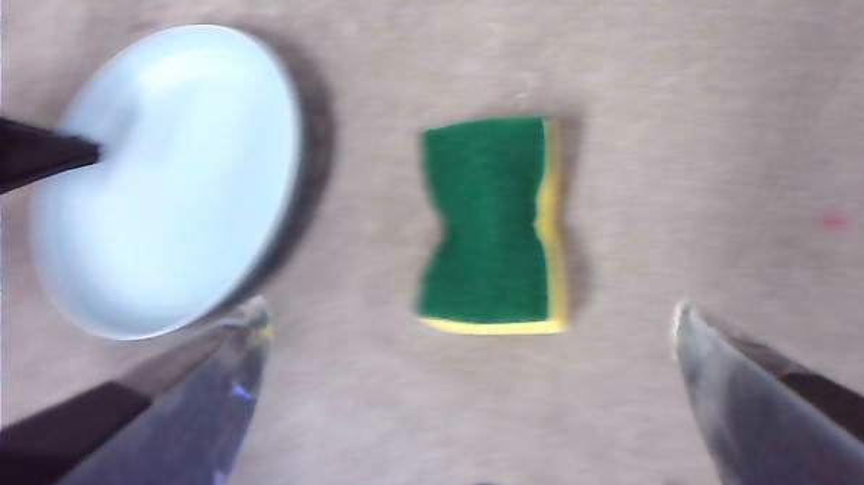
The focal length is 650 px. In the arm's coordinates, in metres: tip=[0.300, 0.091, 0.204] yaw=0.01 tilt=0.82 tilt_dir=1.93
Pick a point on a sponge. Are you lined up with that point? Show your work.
Sponge: pixel (495, 275)
Spot straight below the gripper: (624, 416)
Gap right in the image ≈ -0.048 m
Gap up in the image ≈ 0.059 m
Image right, in the arm's axes = (cos(yaw), sin(yaw)) = (cos(0.01), sin(0.01)) = (1.000, 0.010)
Image up, in the arm's axes = (-sin(yaw), cos(yaw)) = (-0.010, 1.000)
Move = gap right × image right + gap up × image up = -0.048 × (1.000, 0.010) + 0.059 × (-0.010, 1.000) = (-0.049, 0.059) m
Target = tip + move = (0.300, 0.091) + (-0.049, 0.059) = (0.251, 0.150) m
Length of the move = √((-0.049)² + 0.059²) = 0.077 m
Lined up (within 0.02 m)? 0.077 ≥ 0.02, so no
